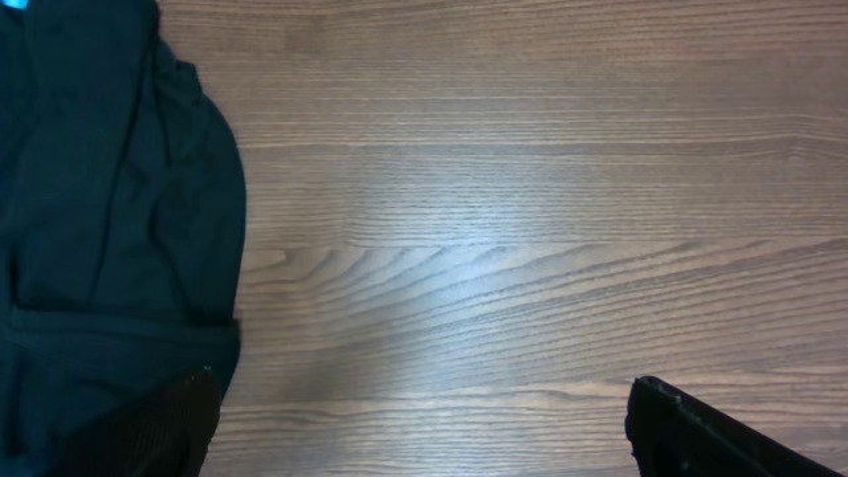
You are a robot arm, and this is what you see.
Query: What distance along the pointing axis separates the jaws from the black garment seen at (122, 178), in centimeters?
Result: 23.2 centimeters
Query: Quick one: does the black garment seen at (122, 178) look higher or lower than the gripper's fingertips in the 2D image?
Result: higher
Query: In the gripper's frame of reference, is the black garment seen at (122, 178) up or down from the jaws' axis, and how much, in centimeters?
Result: down by 2.6 centimeters
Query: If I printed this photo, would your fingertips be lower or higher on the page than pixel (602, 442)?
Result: higher
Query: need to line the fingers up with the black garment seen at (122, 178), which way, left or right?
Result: left
